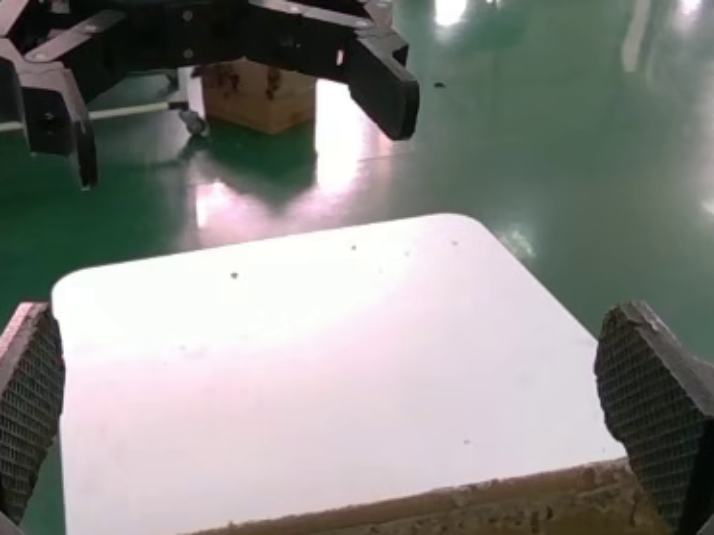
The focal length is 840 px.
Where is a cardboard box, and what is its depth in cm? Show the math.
Pixel: (260, 99)
Endpoints: (203, 83), (315, 112)
Apparent size = √((315 − 203)² + (112 − 83)²) = 116 px
Real size ≈ 43.3 cm
Distance = focal length × real size / apparent size = 840 × 43.3 / 116 = 313.6 cm
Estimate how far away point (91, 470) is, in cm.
78.5
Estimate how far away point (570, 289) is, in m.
2.256
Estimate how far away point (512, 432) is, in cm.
80.8
